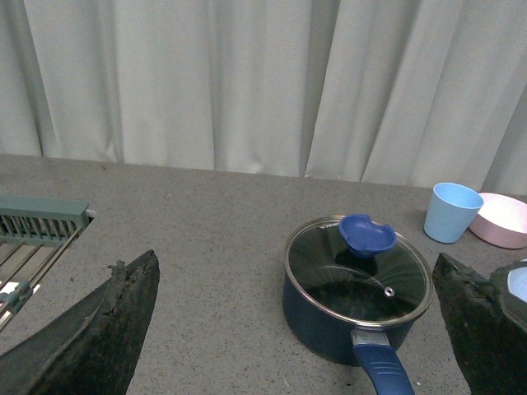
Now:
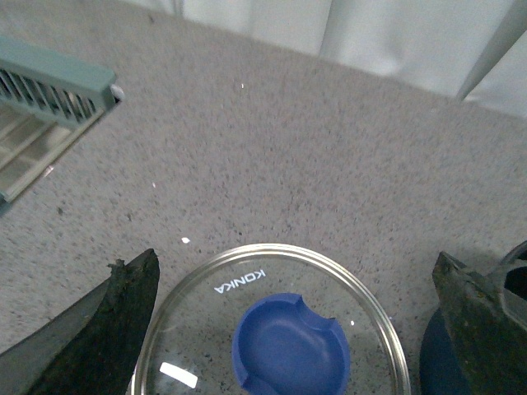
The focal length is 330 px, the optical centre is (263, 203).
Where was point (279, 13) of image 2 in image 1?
[185, 151]
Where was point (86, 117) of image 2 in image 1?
[67, 235]
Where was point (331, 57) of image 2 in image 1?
[222, 169]
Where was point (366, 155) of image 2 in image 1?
[248, 217]
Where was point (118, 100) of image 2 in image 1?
[91, 218]
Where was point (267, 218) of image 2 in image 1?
[194, 258]
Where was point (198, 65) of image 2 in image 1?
[139, 188]
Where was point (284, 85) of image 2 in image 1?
[195, 189]
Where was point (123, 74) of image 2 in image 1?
[92, 202]
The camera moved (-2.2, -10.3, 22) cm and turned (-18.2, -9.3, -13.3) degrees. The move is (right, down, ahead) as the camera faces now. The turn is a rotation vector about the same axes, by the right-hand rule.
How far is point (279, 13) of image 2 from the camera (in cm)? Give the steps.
Match in image 1: (185, 151)
Lens distortion: small
Without the rotation = (185, 151) rotated by (18.2, 9.3, 13.3) degrees = (262, 25)
Disparity in x = 262 − 279 = -17 px
Pixels from centre = 262 − 263 = -1 px
Depth = (focal length × move right − pixels from centre × move ahead) / disparity = (330 × (-2.2) − (-1) × 22) / (-17) = (-726 − (-22)) / (-17) = -704 / (-17) = 41.4 cm
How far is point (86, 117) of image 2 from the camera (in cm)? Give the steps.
Match in image 1: (67, 235)
Lens distortion: small
Without the rotation = (67, 235) rotated by (18.2, 9.3, 13.3) degrees = (137, 92)
Disparity in x = 137 − 86 = 51 px
Pixels from centre = 137 − 263 = -126 px
Depth = (focal length × move right − pixels from centre × move ahead) / disparity = (330 × (-2.2) − (-126) × 22) / 51 = (-726 − (-2772)) / 51 = 2046 / 51 = 40.1 cm
